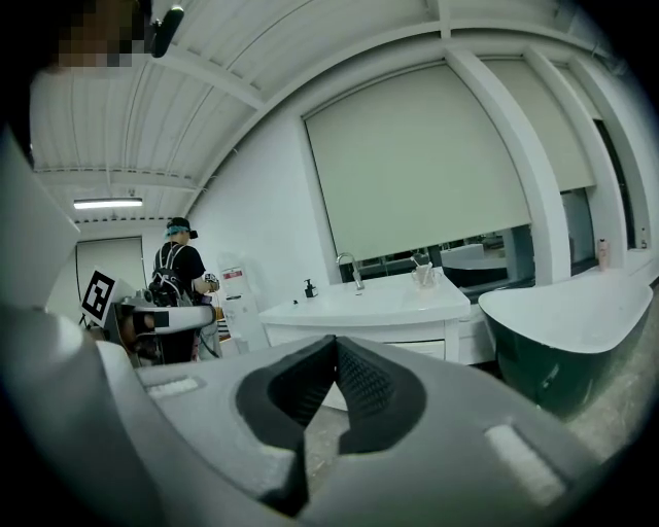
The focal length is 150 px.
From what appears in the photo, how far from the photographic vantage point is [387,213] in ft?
3.664

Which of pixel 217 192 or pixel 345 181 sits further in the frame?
pixel 217 192

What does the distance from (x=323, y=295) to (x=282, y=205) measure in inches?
34.91

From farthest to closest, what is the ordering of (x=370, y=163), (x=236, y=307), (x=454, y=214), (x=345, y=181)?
(x=236, y=307) > (x=345, y=181) > (x=370, y=163) > (x=454, y=214)

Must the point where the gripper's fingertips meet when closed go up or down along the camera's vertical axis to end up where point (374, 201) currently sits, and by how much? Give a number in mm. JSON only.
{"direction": "up", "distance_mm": 519}

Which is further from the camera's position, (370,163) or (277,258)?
(277,258)

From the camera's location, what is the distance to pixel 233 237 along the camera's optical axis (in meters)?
1.803

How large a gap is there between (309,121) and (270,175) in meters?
0.729

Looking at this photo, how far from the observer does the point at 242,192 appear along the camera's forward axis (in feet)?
5.378

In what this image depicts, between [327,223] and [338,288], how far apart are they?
0.577 m

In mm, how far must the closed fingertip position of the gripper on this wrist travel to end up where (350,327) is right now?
550

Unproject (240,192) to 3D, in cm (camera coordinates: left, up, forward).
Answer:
(112.1, 83.2, 166.1)

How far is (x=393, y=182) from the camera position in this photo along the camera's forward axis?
1.063m

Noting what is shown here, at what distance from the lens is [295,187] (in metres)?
1.260

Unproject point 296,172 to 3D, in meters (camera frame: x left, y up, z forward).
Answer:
(0.315, 0.777, 1.242)

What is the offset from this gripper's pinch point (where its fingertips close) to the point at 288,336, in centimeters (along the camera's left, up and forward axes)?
(22.9, -35.9, 68.1)

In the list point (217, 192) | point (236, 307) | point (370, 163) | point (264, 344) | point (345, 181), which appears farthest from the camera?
point (217, 192)

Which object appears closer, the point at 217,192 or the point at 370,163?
the point at 370,163

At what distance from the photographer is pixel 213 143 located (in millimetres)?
1514

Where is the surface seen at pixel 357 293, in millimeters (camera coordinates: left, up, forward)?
(-167, -214, 987)

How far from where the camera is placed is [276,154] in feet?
4.382

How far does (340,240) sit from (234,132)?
190.9 centimetres

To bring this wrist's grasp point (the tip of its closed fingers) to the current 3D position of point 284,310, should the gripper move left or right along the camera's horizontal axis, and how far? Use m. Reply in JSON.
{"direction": "left", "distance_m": 0.276}

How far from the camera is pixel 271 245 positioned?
146.2 cm

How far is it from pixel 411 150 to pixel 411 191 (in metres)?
0.338

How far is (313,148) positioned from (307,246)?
992 mm

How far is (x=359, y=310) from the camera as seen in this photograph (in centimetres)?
62.8
